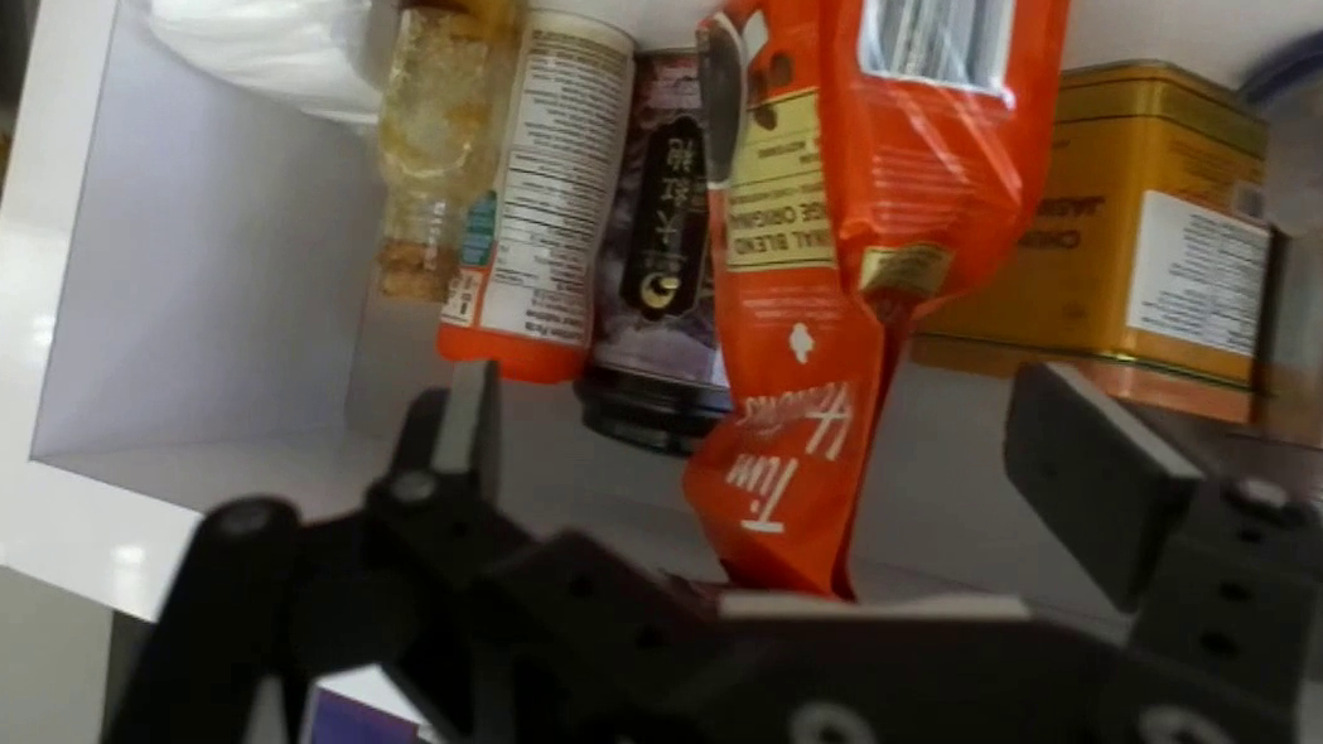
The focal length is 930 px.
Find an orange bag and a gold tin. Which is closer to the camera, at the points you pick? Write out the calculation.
Orange bag: pixel (941, 165), depth ≈ 23.6 cm
Gold tin: pixel (1099, 165), depth ≈ 30.8 cm
Depths: 23.6 < 30.8
Answer: orange bag
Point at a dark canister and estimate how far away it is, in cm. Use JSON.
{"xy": [655, 213], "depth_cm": 37.4}
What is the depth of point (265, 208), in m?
0.432
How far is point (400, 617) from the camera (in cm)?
11.4
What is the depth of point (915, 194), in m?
0.237
